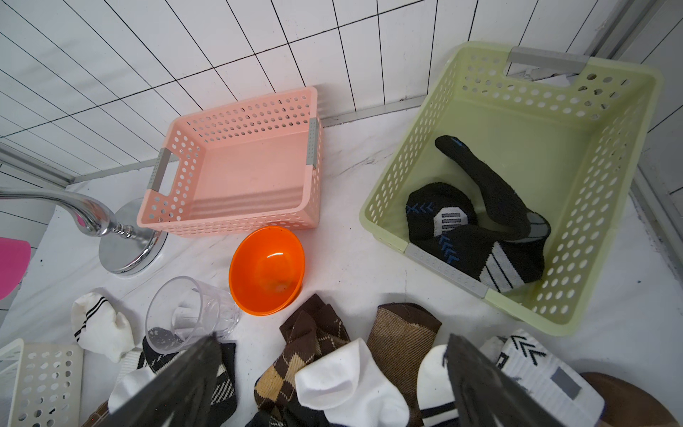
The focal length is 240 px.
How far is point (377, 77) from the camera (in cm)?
41.3
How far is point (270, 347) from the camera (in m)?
0.335
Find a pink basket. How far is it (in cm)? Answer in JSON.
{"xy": [247, 147], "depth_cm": 49.5}
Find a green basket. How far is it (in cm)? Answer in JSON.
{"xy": [560, 140], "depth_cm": 33.0}
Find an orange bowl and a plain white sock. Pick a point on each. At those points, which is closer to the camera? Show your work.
Orange bowl: pixel (269, 260), depth ~ 35.9 cm
Plain white sock: pixel (342, 384), depth ~ 25.0 cm
Compare the depths: 25.0 < 35.9
Answer: plain white sock
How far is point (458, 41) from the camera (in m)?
0.363
